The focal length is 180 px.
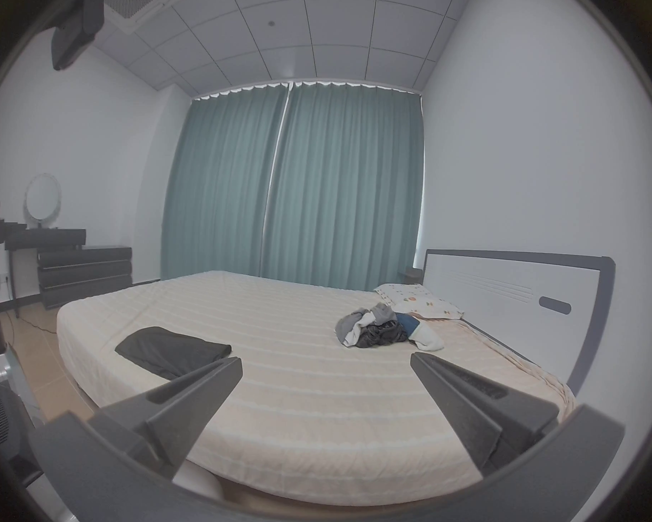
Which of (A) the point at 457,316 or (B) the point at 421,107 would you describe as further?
(B) the point at 421,107

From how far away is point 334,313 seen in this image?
3.255 feet

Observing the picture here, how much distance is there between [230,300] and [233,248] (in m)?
1.28

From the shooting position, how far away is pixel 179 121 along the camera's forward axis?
1860 mm

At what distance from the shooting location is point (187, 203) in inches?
79.92

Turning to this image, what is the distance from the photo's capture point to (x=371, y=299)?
1.39 meters

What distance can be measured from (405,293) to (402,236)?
0.90 meters

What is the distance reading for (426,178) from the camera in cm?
177.9

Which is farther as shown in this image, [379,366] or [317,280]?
[317,280]

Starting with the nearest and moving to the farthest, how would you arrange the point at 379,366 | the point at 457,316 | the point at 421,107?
the point at 379,366 < the point at 457,316 < the point at 421,107

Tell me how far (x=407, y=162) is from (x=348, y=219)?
95.8cm

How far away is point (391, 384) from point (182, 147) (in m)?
3.37

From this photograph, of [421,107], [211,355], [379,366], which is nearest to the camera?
[211,355]

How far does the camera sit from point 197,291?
0.98 metres

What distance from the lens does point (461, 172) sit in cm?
114.1

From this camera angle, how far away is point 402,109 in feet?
5.93

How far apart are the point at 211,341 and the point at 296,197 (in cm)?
172.8

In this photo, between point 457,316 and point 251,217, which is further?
point 251,217

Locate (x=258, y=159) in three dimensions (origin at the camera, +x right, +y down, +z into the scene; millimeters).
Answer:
(-783, -1195, 1950)

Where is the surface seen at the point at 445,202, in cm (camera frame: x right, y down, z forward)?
(101.8, -50.1, 138.9)

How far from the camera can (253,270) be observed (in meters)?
2.04

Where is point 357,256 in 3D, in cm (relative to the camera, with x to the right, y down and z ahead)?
(34.3, -4.9, 197.7)

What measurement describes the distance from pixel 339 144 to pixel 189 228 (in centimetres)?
211.2
